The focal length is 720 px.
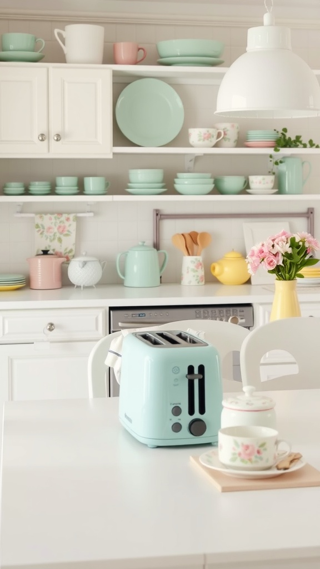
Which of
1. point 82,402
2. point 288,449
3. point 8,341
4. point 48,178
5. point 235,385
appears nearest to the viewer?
point 288,449

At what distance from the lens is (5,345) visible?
3205mm

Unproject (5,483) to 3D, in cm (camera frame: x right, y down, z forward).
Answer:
(-26, 33, 121)

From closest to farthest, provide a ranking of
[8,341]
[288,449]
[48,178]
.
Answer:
[288,449]
[8,341]
[48,178]

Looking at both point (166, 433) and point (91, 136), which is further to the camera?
point (91, 136)

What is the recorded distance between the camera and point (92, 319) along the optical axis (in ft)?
10.7

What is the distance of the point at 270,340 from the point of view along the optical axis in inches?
83.3

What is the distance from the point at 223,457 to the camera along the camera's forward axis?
1225 mm

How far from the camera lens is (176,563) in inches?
36.8

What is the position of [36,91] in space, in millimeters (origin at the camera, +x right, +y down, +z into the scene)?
(-581, -911, 3416)

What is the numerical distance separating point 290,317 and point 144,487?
1.16 meters

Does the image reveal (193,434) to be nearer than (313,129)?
Yes

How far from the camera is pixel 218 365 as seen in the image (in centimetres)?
142

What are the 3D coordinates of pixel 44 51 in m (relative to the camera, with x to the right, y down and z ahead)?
(-0.59, -1.19, 3.70)

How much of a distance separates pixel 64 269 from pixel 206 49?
1328 mm

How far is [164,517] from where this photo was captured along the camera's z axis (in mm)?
1051

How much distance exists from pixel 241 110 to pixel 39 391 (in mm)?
1788

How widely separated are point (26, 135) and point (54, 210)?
51 cm

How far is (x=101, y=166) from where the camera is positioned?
3.83m

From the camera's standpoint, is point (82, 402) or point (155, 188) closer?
point (82, 402)

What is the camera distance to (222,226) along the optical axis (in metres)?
3.95

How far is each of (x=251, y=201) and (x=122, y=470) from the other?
9.42ft

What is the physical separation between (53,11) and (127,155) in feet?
2.63
